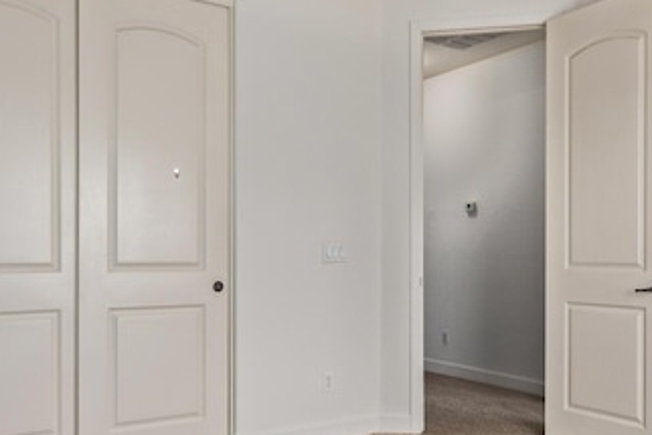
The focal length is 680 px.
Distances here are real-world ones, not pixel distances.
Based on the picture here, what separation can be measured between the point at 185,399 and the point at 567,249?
2.20 metres

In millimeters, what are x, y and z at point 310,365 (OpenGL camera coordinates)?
(-80, -833, -3791)

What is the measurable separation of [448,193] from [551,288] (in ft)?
7.92

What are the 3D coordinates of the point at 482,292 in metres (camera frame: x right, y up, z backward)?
(1.33, -0.64, -5.65)

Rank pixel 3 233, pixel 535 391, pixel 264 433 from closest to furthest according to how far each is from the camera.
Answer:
1. pixel 3 233
2. pixel 264 433
3. pixel 535 391

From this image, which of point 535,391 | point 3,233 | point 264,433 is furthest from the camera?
point 535,391

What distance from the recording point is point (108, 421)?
10.7ft

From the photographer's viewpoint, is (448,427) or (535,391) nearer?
(448,427)

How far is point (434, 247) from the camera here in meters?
6.24

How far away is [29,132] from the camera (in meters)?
3.14

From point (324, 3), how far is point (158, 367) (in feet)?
7.22

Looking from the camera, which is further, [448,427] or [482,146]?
[482,146]

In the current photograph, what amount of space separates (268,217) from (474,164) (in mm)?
2693

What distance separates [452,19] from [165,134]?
181 centimetres

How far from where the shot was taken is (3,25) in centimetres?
310

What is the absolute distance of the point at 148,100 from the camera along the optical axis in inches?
135

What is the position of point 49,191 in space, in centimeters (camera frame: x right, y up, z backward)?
(-125, 11, -318)

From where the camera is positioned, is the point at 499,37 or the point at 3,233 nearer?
the point at 3,233

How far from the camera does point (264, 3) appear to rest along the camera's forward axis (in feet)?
12.3

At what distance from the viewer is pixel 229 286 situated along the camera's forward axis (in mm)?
3602

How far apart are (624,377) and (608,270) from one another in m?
0.55

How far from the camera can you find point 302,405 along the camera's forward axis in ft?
12.3

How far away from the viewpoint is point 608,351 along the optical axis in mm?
3428
